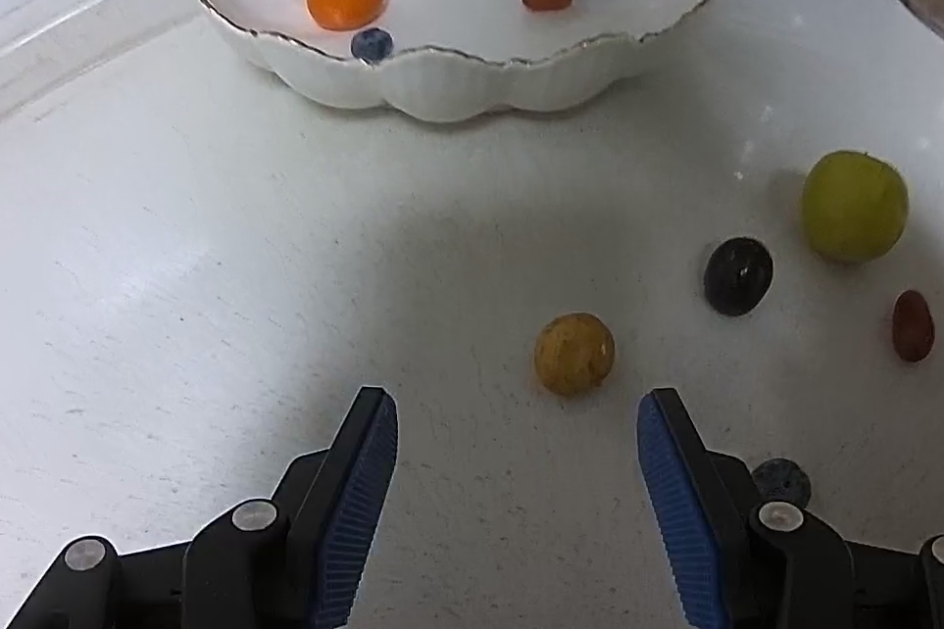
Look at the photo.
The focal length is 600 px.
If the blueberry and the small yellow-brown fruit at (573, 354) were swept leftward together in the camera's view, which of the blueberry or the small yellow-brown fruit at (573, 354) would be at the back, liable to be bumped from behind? The blueberry
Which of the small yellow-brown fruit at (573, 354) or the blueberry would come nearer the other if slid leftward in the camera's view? The blueberry
